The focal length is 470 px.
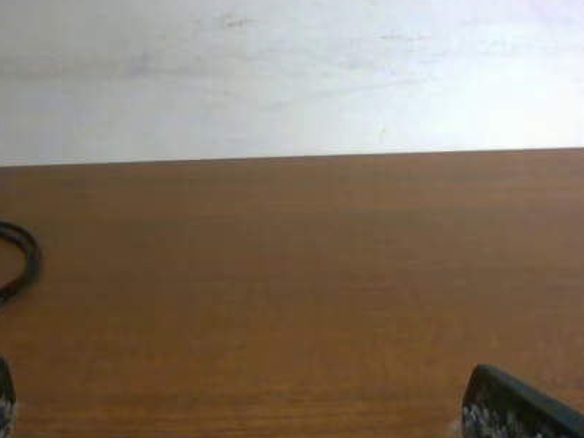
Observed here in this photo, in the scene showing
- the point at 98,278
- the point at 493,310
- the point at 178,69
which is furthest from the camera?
the point at 178,69

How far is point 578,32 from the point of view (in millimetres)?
567

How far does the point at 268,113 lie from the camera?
0.60 metres

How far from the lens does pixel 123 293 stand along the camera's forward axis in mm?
385

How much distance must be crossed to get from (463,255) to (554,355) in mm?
119

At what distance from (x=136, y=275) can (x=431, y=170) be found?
37.2 cm

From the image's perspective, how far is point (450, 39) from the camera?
564mm

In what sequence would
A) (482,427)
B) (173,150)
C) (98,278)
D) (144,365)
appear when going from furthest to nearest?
(173,150)
(98,278)
(144,365)
(482,427)

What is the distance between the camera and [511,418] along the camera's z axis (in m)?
0.09

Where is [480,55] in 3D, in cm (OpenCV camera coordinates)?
(22.2, -19.4, 57.5)

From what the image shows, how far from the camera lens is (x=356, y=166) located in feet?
1.97

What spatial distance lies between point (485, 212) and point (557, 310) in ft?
0.48

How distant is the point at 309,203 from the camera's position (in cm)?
51.7

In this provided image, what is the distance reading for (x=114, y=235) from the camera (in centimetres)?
46.2

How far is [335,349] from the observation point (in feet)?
1.10

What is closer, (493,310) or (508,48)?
(493,310)

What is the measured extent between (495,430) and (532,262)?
0.38 metres

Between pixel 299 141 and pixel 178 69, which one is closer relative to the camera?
pixel 178 69

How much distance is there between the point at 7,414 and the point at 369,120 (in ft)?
1.87

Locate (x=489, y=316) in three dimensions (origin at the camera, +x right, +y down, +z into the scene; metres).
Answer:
(0.147, 0.073, 0.366)

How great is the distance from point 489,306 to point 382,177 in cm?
23.2

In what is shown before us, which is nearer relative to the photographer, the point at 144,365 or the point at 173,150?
the point at 144,365

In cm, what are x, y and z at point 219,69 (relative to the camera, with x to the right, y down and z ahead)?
(-8.9, -18.3, 57.0)
